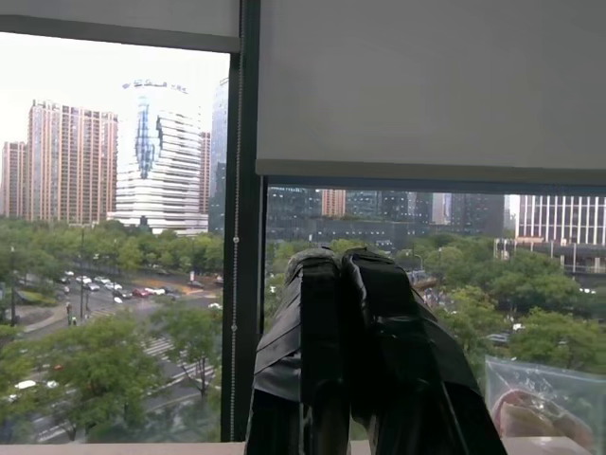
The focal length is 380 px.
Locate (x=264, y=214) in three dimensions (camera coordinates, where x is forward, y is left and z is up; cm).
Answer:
(74.1, 6.3, 2.4)

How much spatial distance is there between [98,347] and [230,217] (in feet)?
1.406

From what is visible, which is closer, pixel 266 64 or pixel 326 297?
pixel 326 297

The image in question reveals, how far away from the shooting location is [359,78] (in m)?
0.669

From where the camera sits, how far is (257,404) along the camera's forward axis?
2.35 inches

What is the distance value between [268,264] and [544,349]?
619 millimetres

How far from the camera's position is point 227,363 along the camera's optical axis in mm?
775

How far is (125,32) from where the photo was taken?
27.33 inches

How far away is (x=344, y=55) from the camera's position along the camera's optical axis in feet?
2.188

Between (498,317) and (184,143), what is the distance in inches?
29.91

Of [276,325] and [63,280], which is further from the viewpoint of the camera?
[63,280]

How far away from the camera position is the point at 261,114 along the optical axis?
2.220 ft

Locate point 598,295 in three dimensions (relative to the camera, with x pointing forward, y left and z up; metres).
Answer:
(0.801, -0.654, -0.148)

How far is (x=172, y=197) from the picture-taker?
0.794 m

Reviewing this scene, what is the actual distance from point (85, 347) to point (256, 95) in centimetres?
65.4

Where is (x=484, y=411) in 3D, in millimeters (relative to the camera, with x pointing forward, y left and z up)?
(60, -31, -30)

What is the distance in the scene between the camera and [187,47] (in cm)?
69.5

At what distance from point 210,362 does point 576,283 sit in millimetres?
810

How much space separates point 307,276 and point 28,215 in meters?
0.931

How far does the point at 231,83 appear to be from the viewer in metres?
0.703

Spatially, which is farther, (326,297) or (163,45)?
(163,45)
